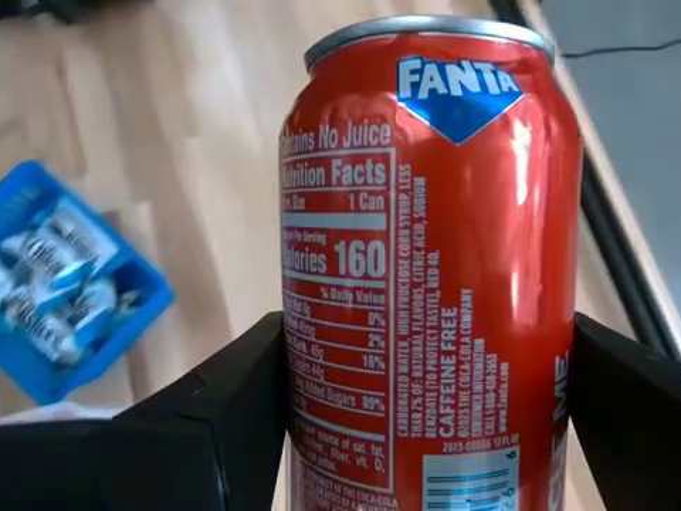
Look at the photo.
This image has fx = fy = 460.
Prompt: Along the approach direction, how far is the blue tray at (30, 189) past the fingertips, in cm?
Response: 25.3 cm or so.

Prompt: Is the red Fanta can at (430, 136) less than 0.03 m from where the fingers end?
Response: No.

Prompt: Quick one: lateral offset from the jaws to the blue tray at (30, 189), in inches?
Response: About 11.6 in left.

